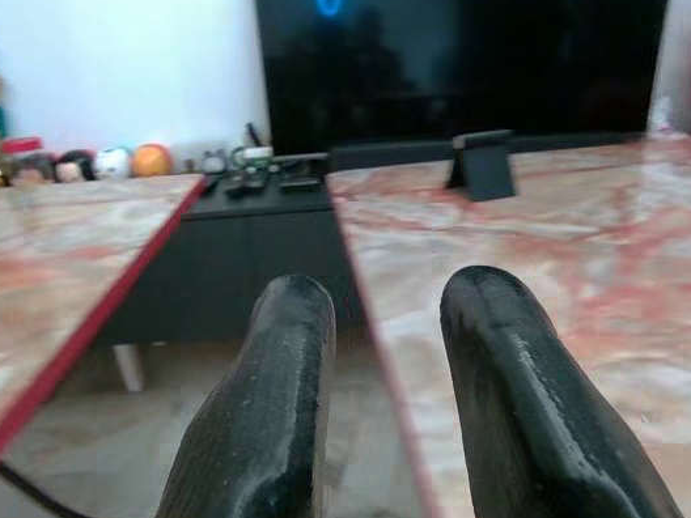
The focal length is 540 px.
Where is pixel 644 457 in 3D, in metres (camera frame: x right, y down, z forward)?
(0.037, 0.025, 0.064)

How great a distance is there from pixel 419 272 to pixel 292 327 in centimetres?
40.3

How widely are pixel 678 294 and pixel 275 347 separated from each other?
1.378 feet

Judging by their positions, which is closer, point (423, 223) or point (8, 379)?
point (8, 379)

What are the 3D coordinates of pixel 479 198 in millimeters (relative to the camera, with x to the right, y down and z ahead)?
(166, -74, 653)

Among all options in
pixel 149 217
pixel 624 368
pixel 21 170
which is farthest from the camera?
pixel 21 170

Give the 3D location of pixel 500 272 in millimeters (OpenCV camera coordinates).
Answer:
(29, 3, 99)

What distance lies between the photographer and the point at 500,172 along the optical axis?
26.13 inches

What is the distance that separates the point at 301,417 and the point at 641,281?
0.43 metres

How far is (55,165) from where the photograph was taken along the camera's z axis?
1.46 meters

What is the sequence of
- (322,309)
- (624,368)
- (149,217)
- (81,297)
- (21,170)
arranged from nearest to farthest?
(322,309) → (624,368) → (81,297) → (149,217) → (21,170)

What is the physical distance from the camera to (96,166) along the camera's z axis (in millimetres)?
1477

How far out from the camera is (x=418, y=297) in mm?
426

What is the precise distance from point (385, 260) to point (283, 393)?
1.452 ft

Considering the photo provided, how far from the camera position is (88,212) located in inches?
29.03

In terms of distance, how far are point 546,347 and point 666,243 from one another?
0.50 metres

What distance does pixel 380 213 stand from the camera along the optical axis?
2.102 feet

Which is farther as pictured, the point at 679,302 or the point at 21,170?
the point at 21,170

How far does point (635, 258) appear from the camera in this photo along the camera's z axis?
1.526 ft

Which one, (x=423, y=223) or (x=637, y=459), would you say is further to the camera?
(x=423, y=223)

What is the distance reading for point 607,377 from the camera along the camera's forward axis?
31.1cm

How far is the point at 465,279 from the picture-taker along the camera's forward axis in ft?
0.32

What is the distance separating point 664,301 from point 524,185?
343mm
